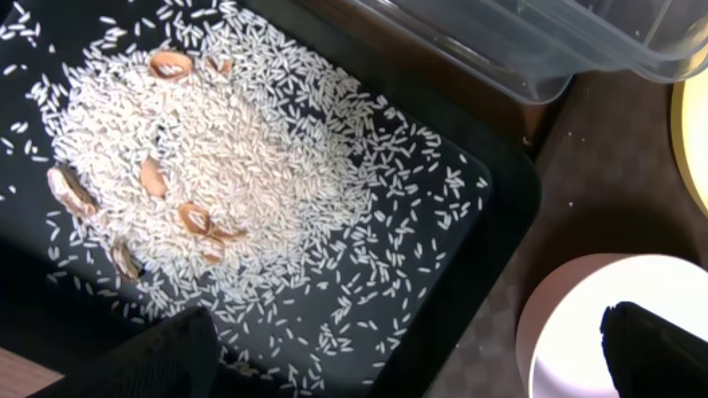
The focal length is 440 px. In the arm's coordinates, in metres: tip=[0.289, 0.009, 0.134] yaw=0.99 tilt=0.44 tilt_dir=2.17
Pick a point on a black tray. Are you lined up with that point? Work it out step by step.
Black tray: pixel (471, 274)
Where the gripper would land: (358, 222)
Offset right in the image ≈ 0.059 m
Offset up in the image ≈ -0.027 m
Image right, in the arm's axes = (cos(yaw), sin(yaw)) = (cos(0.99), sin(0.99)) = (0.549, 0.836)
Image up, in the arm's axes = (-sin(yaw), cos(yaw)) = (-0.836, 0.549)
Move = offset right * image right + offset up * image up = 0.059 * (0.549, 0.836) + (-0.027) * (-0.836, 0.549) = (0.055, 0.035) m
Target = tip + move = (0.289, 0.009) + (0.055, 0.035) = (0.344, 0.044) m
Length of the move = sqrt(0.055^2 + 0.035^2) = 0.065 m
Lined up (within 0.02 m)? 0.065 >= 0.02, so no
